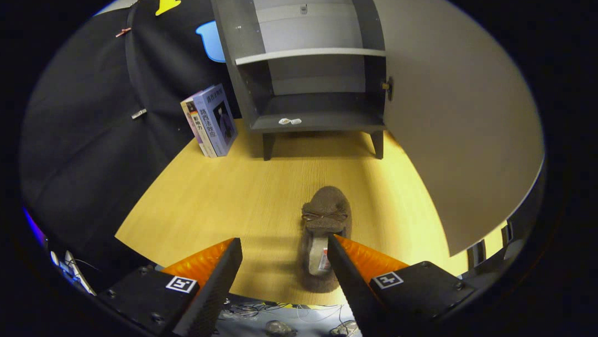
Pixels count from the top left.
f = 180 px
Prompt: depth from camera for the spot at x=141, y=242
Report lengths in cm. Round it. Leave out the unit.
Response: 31

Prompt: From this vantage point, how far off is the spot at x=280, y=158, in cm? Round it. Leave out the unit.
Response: 54

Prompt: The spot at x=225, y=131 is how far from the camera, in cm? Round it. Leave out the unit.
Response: 55

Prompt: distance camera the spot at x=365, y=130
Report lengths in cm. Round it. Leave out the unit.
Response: 40

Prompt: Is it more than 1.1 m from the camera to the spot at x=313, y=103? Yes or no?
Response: No.

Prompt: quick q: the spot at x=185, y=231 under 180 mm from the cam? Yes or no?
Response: No.

